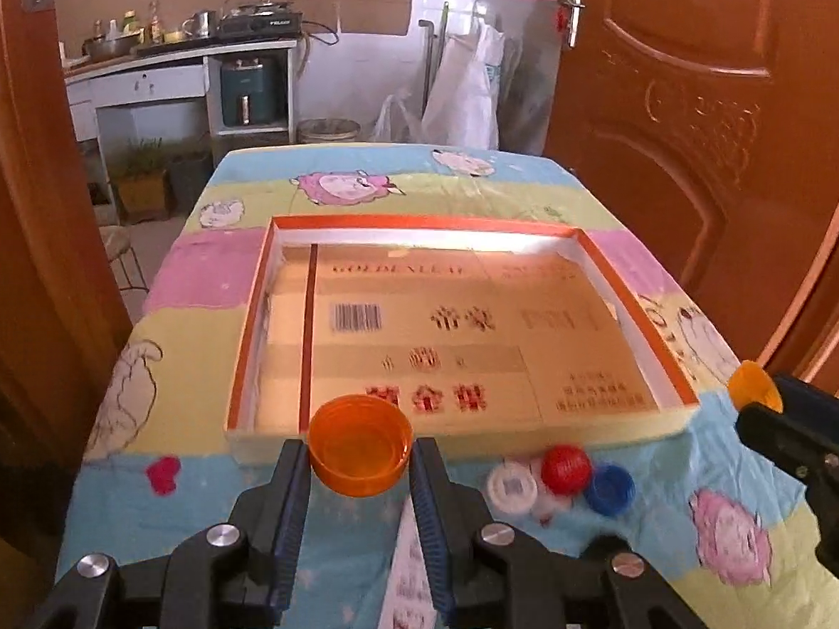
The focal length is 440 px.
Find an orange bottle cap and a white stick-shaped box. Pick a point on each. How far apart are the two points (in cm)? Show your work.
Orange bottle cap: pixel (361, 445), depth ≈ 12.0 cm
White stick-shaped box: pixel (408, 581), depth ≈ 17.8 cm
Offset in the image plane ≈ 8.4 cm
Depth offset = 17.8 − 12.0 = 5.8 cm
Distance = √(offset in the image plane² + depth offset²) = √(8.4² + 5.8²) = 10.2 cm
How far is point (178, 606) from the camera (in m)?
0.058
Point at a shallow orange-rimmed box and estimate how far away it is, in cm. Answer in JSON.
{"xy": [636, 311], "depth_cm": 30.3}
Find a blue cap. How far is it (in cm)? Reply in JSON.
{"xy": [608, 489], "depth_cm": 21.5}
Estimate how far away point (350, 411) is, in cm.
12.4
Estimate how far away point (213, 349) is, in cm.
29.2
